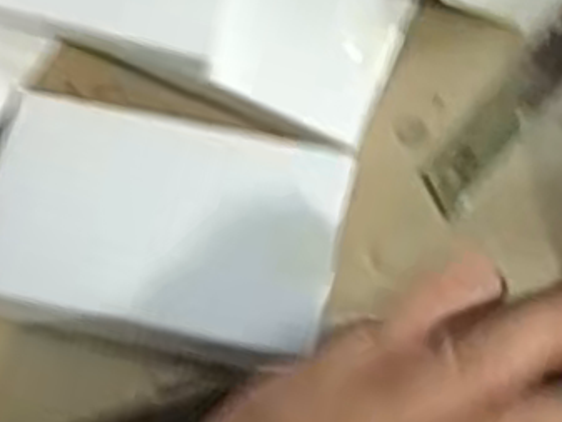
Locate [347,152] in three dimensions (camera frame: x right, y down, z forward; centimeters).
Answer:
(2.1, -1.9, 35.8)

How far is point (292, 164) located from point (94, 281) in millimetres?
72

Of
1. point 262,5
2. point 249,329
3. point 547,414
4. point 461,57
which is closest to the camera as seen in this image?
point 547,414

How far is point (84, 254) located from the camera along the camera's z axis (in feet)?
1.101

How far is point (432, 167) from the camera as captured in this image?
1.245ft

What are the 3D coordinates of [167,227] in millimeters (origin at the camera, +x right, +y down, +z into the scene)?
(-35, 5, 340)

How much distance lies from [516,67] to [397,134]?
0.053 m

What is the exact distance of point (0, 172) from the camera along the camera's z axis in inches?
13.68

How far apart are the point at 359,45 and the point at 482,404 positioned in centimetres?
14.8

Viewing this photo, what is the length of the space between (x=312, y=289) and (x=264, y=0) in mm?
96

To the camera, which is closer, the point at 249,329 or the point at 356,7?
the point at 249,329

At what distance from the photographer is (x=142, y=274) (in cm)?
33.3

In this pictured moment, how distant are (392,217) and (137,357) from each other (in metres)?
0.095

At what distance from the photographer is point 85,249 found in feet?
1.104

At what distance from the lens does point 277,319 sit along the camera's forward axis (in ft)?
1.075

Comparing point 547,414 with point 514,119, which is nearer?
point 547,414

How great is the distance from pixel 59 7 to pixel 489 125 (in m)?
0.152

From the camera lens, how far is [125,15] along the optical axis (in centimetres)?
34.1

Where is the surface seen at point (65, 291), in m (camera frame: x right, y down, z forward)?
(-0.064, 0.024, 0.331)

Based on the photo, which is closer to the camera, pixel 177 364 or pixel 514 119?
pixel 177 364

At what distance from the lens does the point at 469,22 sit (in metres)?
0.409

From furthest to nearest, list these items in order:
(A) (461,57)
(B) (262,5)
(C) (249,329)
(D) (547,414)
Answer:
(A) (461,57), (B) (262,5), (C) (249,329), (D) (547,414)

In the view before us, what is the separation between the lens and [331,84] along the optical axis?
14.20 inches
